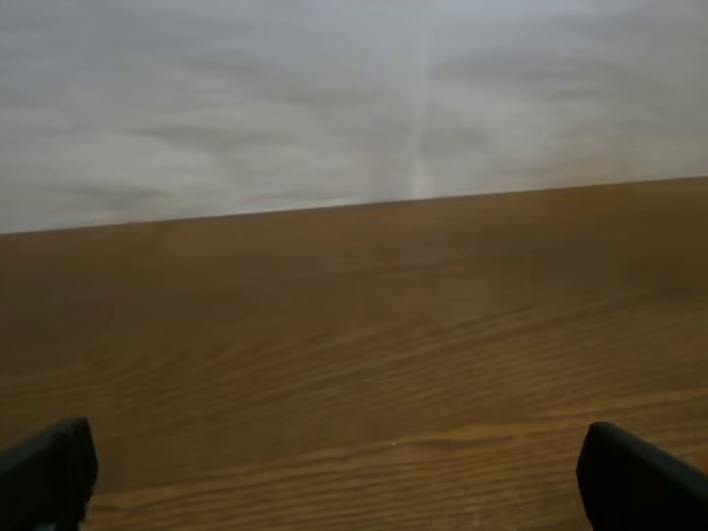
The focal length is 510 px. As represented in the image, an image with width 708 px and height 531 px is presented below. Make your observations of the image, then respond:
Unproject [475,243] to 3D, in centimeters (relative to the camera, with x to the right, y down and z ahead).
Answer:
(13.7, -2.5, 58.0)

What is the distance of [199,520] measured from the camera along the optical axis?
0.887 ft

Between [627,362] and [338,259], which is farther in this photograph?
[338,259]

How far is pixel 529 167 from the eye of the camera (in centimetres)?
71.1

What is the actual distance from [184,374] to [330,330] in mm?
123

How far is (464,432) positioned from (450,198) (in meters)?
0.42

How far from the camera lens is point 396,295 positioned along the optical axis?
18.79 inches

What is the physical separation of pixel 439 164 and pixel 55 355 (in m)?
0.50

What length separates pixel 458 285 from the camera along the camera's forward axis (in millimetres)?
498

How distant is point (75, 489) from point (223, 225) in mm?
538

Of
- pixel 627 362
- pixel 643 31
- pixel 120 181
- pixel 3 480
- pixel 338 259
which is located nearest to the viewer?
pixel 3 480

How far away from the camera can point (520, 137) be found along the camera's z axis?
68.4cm

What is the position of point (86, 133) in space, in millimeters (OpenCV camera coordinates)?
(-297, -147, 544)

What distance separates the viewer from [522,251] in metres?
0.56

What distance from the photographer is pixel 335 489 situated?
0.957ft

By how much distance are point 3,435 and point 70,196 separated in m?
0.34

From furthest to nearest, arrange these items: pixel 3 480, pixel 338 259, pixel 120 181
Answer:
pixel 120 181
pixel 338 259
pixel 3 480

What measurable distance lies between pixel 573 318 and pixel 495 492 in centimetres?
21.3

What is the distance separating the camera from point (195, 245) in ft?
1.84

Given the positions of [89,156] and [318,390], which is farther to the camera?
[89,156]

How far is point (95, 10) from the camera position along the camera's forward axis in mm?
491

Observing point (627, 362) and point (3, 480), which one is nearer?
point (3, 480)

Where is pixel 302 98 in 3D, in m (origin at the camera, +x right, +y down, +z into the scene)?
(-0.060, -0.195, 0.588)
